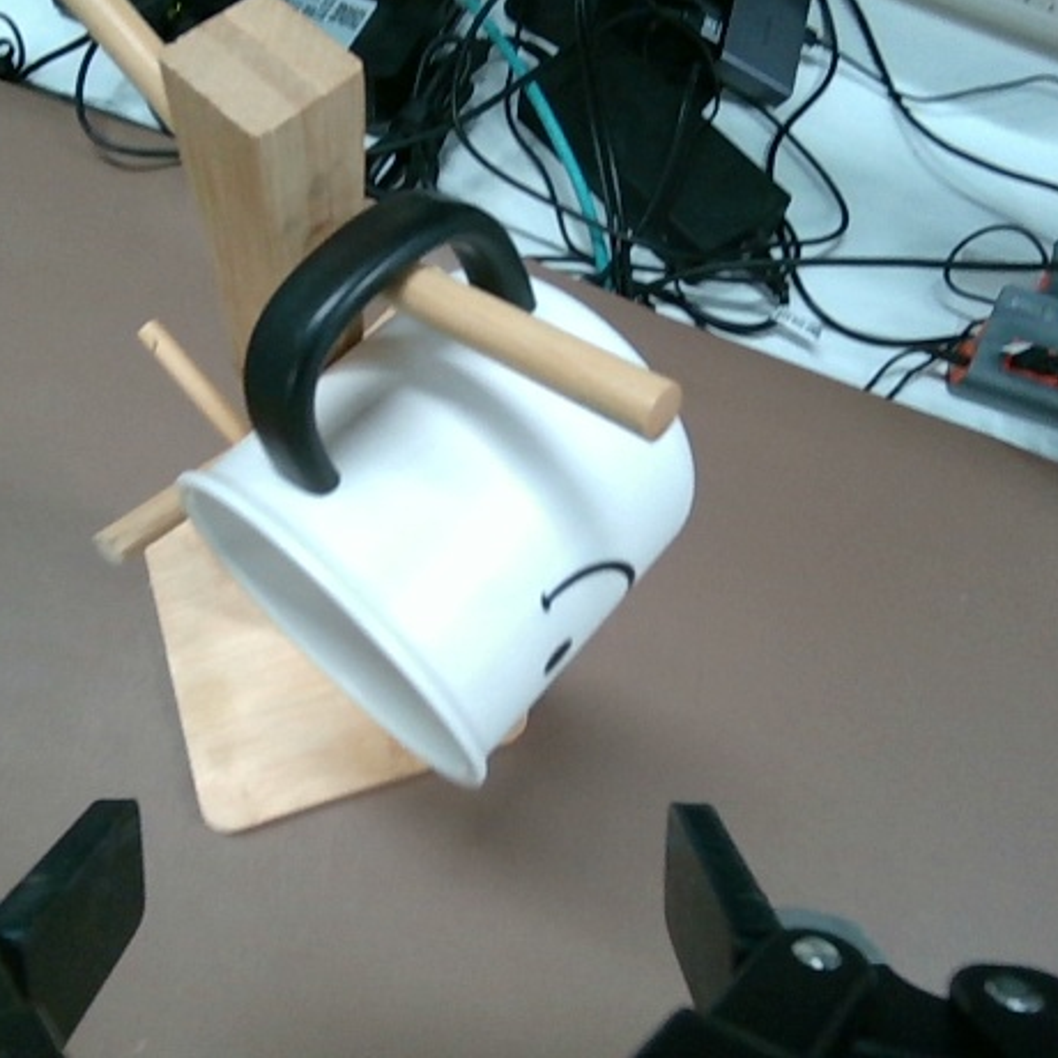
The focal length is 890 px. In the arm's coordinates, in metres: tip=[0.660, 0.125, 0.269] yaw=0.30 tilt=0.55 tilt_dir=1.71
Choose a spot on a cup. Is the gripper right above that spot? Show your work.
Cup: at (445, 562)
Where the gripper would land: (385, 908)
Error right in the picture ≈ 0.006 m
Error up in the picture ≈ 0.050 m
Picture right, in the arm's axes = (cos(yaw), sin(yaw)) = (cos(0.30), sin(0.30)) = (0.955, 0.296)
Picture up, in the arm's axes = (-sin(yaw), cos(yaw)) = (-0.296, 0.955)
Move = error right × picture right + error up × picture up = 0.006 × (0.955, 0.296) + 0.050 × (-0.296, 0.955) = (-0.009, 0.050) m
New position = tip + move = (0.660, 0.125) + (-0.009, 0.050) = (0.651, 0.175) m
Length of the move = √((-0.009)² + 0.050²) = 0.051 m
Lined up (within 0.02 m)? 0.051 ≥ 0.02, so no
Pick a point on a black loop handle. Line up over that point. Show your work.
Black loop handle: at (357, 263)
Where the gripper would land: (385, 908)
Error right in the picture ≈ -0.011 m
Error up in the picture ≈ 0.090 m
Picture right, in the arm's axes = (cos(yaw), sin(yaw)) = (cos(0.30), sin(0.30)) = (0.955, 0.296)
Picture up, in the arm's axes = (-sin(yaw), cos(yaw)) = (-0.296, 0.955)
Move = error right × picture right + error up × picture up = -0.011 × (0.955, 0.296) + 0.090 × (-0.296, 0.955) = (-0.037, 0.083) m
New position = tip + move = (0.660, 0.125) + (-0.037, 0.083) = (0.623, 0.208) m
Length of the move = √((-0.037)² + 0.083²) = 0.091 m
Lined up before the move (within 0.02 m)? 0.091 ≥ 0.02, so no
